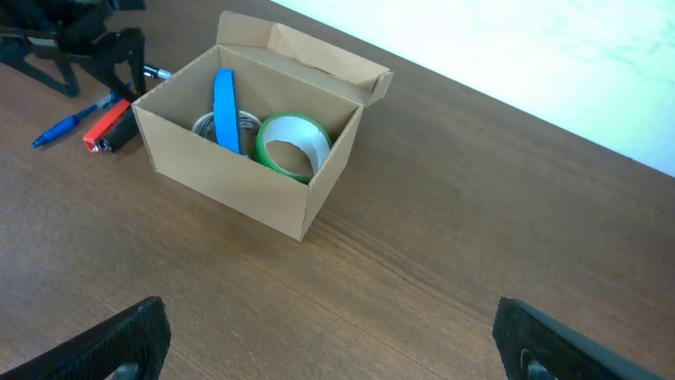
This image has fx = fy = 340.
the box seen at (243, 185) depth value:
34 cm
the spot at pixel (38, 269) depth value:
32 cm
the spot at pixel (199, 203) depth value:
39 cm
the spot at pixel (580, 271) depth value:
42 cm
the spot at pixel (290, 357) depth value:
31 cm
the spot at pixel (581, 94) depth value:
56 cm
depth reading for the spot at pixel (324, 148):
41 cm
the spot at pixel (449, 321) depth from viewpoint:
36 cm
